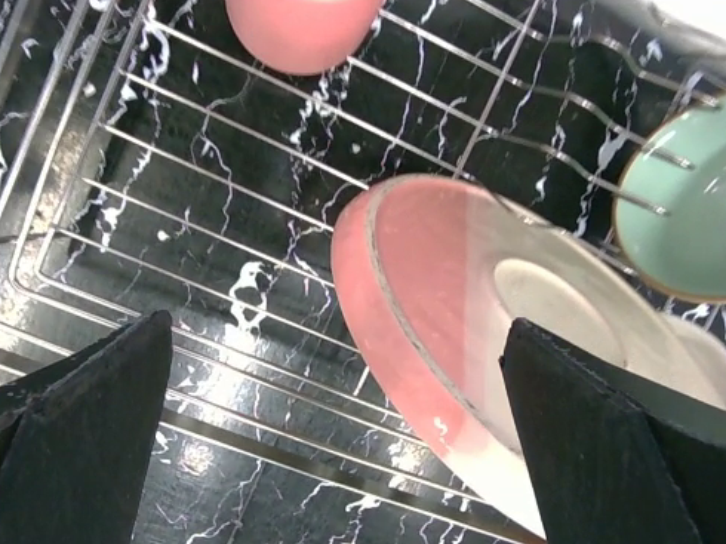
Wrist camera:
Which side of centre, right or left, is the only one the part of the dish rack at column 82, row 193 is absent from? right
If you stood where the camera is, facing the same way, which way, right or left, would you turn your head to look straight at the dish rack at column 82, row 193? left
